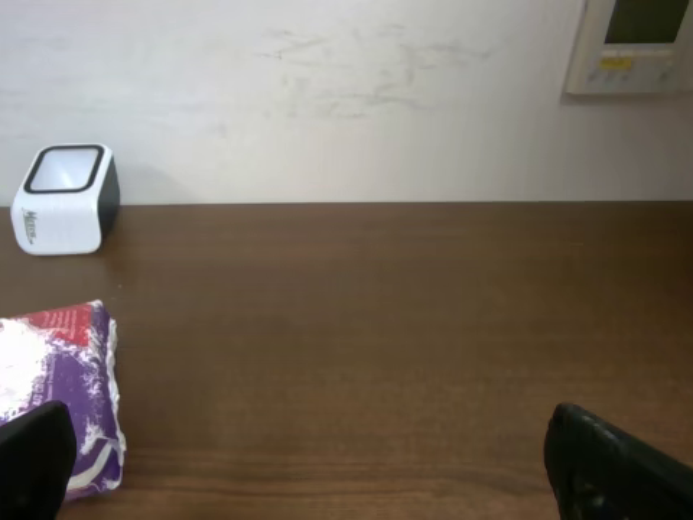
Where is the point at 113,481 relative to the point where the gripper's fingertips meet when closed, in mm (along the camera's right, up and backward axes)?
(-113, -82, -140)

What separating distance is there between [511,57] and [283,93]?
0.897ft

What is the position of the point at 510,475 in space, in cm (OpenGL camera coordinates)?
(9.6, -12.8, -28.7)

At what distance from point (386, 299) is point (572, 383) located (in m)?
0.16

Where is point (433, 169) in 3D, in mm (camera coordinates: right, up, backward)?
(114, 119, -631)

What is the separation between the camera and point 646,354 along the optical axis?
0.39 m

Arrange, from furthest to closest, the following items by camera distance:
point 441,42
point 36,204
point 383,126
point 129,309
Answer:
point 383,126 > point 441,42 > point 36,204 > point 129,309

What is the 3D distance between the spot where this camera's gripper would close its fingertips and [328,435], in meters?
0.22

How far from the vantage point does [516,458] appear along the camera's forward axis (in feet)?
0.98

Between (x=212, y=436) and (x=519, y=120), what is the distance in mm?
524

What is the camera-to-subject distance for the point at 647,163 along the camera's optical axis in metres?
0.66

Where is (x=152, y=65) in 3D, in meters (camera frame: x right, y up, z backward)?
(-0.228, 0.229, -0.529)

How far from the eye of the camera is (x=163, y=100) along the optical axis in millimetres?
549

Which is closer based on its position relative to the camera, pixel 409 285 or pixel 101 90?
pixel 409 285

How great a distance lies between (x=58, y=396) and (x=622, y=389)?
1.229ft

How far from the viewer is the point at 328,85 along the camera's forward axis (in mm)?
564

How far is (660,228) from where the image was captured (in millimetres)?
607

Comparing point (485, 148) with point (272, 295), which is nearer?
point (272, 295)

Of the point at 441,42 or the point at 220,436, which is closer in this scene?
the point at 220,436

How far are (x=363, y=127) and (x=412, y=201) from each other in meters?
0.12

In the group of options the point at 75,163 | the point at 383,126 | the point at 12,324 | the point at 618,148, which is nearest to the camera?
the point at 12,324

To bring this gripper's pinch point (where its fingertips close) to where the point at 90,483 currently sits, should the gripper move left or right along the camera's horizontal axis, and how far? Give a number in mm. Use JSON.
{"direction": "left", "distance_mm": 118}

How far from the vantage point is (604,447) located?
0.08 metres

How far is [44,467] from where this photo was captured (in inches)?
3.17

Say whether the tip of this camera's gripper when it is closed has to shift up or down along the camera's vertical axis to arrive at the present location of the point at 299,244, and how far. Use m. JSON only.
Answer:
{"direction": "up", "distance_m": 0.052}

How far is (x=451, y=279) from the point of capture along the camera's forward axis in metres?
0.48

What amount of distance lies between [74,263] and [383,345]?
0.33 meters
